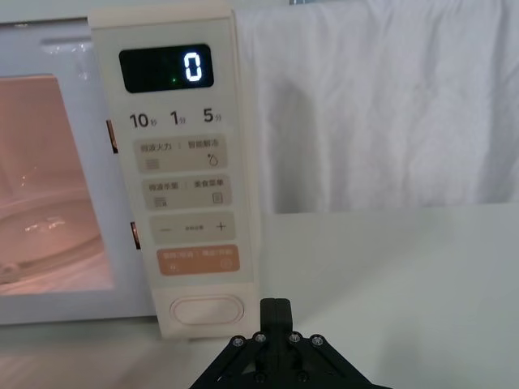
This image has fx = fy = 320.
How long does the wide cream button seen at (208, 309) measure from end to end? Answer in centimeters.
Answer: 5.7 cm
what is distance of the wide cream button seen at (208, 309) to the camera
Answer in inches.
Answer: 9.9 in
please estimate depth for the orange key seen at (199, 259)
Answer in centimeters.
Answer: 23.4 cm
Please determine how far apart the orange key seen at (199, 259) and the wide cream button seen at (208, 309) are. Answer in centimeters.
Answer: 4.7 cm
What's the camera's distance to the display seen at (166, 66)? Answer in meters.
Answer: 0.185 m
